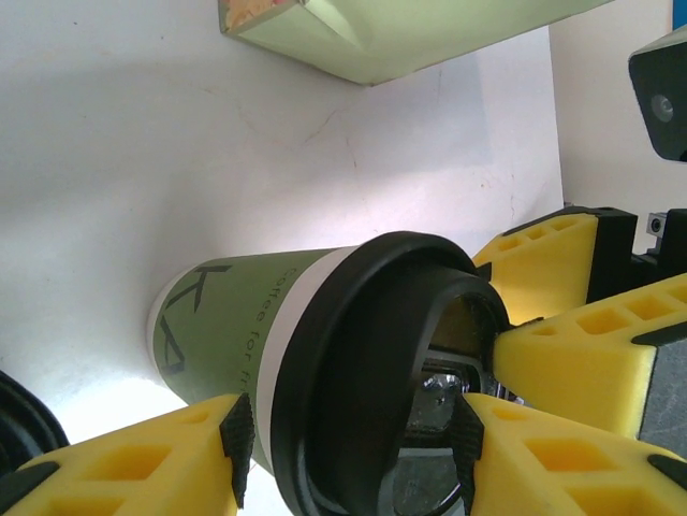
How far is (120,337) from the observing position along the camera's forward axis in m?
0.170

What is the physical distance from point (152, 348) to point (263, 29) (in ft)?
0.487

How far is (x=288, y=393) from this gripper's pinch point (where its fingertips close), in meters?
0.016

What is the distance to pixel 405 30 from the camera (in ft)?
0.633

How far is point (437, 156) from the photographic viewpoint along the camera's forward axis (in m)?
0.348

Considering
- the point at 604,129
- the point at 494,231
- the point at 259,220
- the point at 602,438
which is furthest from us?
the point at 604,129

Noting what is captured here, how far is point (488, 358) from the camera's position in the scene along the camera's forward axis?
0.128 metres

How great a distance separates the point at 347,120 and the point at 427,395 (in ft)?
0.646

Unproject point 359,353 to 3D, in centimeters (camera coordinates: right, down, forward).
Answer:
(0.3, 2.2, 9.8)

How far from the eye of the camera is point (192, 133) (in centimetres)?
18.9

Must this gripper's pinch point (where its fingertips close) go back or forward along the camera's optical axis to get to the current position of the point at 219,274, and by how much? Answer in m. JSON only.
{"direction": "forward", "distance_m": 0.064}

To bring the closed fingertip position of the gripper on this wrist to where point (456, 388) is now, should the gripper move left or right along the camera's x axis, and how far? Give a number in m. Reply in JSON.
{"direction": "right", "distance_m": 0.031}

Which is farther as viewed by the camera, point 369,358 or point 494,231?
point 494,231

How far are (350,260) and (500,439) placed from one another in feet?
0.180

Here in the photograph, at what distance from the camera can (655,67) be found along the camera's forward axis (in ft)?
0.464

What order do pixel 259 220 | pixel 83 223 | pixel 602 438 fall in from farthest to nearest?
pixel 259 220 → pixel 83 223 → pixel 602 438

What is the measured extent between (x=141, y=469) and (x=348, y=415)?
0.139 ft

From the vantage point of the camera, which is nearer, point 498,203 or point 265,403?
point 265,403

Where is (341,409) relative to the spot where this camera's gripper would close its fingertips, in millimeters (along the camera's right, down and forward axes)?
(-2, -1, 2)

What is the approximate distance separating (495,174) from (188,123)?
33.8 centimetres

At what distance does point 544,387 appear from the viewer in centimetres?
11.4

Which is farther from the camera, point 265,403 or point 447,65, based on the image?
point 447,65

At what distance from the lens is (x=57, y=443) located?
0.112m

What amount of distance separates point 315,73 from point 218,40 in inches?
2.47

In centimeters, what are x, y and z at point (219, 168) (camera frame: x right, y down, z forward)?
(-5.9, -4.2, 20.0)

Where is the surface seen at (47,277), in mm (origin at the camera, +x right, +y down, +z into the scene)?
(-106, 7, 150)

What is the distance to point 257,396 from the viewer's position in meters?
0.108
